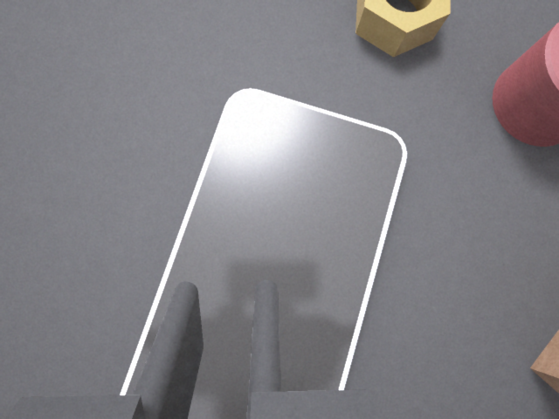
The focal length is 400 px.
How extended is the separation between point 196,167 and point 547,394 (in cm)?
15.3

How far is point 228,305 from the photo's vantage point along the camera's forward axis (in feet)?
0.455

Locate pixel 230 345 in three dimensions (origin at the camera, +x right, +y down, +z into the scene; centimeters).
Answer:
(-1.7, 4.6, 13.6)

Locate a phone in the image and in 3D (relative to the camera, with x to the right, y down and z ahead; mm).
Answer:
(286, 230), at (3, 7, 143)

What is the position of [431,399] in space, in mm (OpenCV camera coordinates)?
(54, 68, 142)

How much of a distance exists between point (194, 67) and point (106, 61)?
35 millimetres

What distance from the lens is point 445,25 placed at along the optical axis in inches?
6.59

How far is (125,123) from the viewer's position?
0.518 ft

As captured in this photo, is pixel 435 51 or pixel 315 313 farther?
pixel 435 51

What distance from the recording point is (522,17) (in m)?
0.169

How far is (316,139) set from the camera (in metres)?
0.149

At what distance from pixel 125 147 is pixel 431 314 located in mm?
132

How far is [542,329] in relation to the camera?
14.7cm

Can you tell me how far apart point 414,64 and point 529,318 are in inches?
4.24

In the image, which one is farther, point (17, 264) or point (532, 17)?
point (532, 17)

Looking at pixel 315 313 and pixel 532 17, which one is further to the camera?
pixel 532 17

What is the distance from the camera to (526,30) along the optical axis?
0.168 metres

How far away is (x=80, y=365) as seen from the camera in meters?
0.142

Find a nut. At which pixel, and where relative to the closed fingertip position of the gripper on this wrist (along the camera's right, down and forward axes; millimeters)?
[398, 24], offset (55, -91, 62)
